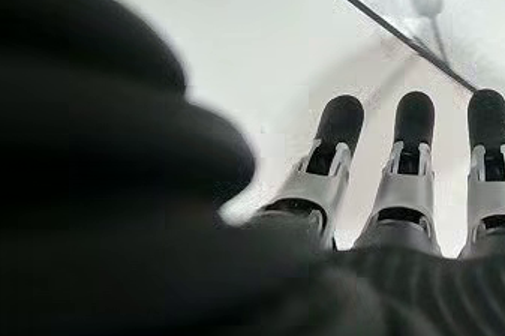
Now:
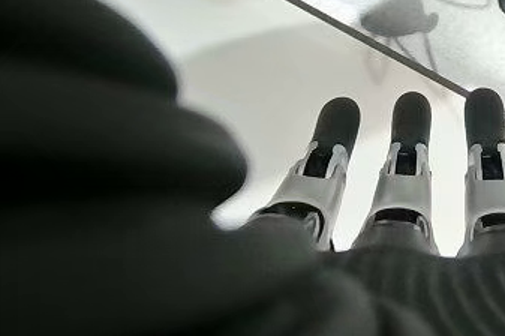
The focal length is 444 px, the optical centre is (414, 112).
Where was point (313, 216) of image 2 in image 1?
on the gripper
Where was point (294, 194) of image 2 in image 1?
on the gripper
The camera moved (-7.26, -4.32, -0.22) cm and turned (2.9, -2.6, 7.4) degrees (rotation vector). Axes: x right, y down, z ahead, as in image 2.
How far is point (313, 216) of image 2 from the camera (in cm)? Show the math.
In image 1: it moves with the camera, so can't triangulate
Estimated depth ≈ 10.4 cm
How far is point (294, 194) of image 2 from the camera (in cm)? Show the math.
In image 1: it moves with the camera, so can't triangulate
Estimated depth ≈ 10.8 cm
